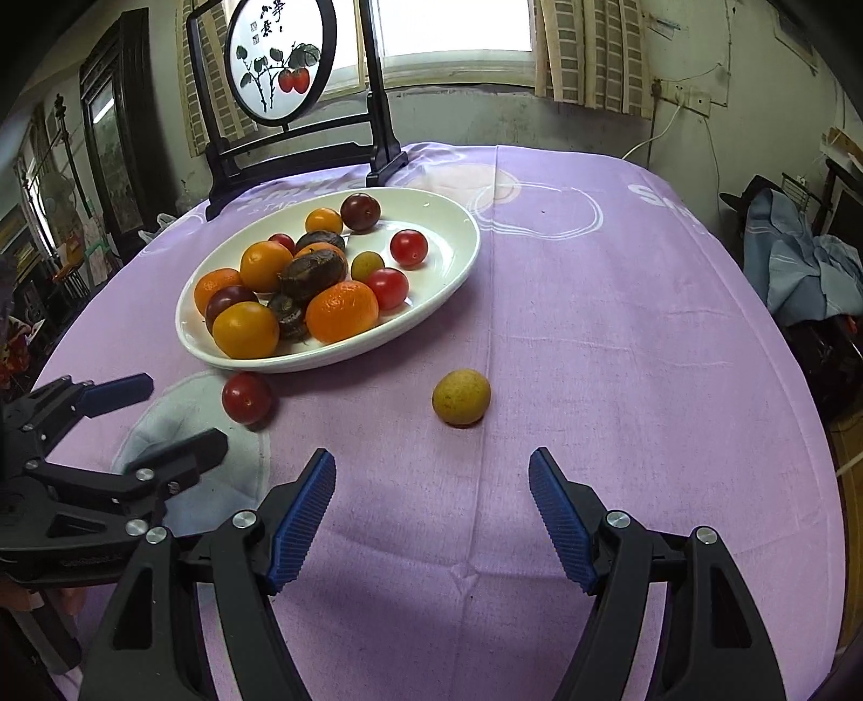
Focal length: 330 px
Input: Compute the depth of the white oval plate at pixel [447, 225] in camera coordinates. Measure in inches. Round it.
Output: About 11 inches
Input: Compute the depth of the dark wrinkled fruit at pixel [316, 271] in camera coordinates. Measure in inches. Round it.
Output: About 7 inches
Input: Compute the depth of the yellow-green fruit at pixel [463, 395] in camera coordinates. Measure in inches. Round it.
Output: About 6 inches
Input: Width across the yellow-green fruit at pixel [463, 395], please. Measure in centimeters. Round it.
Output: About 3 centimeters
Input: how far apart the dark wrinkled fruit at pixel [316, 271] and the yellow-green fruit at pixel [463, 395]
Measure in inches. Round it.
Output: About 4 inches
